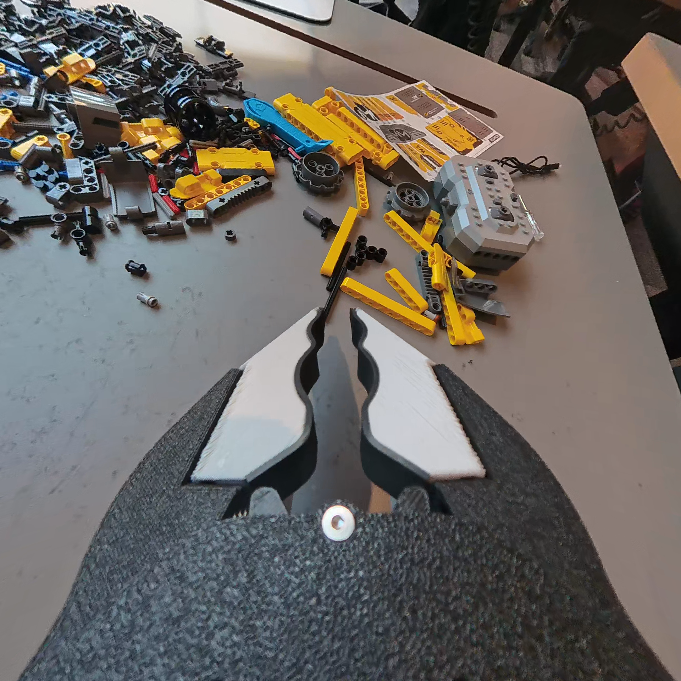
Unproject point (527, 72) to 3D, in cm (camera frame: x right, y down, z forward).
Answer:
(144.2, -207.2, 220.6)

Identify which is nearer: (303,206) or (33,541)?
(33,541)

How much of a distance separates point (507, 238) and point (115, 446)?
271 millimetres

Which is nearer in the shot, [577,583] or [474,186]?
[577,583]

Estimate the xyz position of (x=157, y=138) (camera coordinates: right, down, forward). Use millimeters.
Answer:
(-138, -152, 216)

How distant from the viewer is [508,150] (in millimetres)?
338

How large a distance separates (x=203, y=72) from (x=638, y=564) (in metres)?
0.489

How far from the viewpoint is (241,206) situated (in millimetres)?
214

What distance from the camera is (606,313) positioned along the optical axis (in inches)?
9.83

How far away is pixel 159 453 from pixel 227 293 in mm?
129

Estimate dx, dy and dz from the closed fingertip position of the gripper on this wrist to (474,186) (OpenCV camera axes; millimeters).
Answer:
(107, -109, 76)

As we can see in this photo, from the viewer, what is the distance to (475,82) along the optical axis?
1.310 ft

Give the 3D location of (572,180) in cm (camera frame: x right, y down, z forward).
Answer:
(27.4, -19.0, 33.8)

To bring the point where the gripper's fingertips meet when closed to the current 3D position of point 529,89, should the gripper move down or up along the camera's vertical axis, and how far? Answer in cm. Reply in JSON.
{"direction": "up", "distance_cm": 36.5}

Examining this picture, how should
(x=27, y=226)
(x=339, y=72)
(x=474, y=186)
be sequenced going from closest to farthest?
(x=27, y=226) < (x=474, y=186) < (x=339, y=72)

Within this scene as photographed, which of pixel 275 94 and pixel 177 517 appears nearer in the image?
pixel 177 517

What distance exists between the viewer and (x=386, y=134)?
0.878ft

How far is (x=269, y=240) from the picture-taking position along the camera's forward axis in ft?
0.677

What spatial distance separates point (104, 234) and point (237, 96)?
19.4 centimetres

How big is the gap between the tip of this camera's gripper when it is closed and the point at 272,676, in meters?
0.130

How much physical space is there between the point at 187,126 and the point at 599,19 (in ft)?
6.204

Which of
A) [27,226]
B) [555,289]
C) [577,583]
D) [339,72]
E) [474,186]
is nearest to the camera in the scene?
[577,583]

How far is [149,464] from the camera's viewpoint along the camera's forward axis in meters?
0.065

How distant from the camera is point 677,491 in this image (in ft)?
0.618

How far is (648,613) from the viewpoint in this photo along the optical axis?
0.501 ft

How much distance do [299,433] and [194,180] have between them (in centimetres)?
20.2

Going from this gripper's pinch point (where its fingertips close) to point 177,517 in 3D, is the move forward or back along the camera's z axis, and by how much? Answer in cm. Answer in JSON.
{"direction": "back", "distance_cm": 9.7}
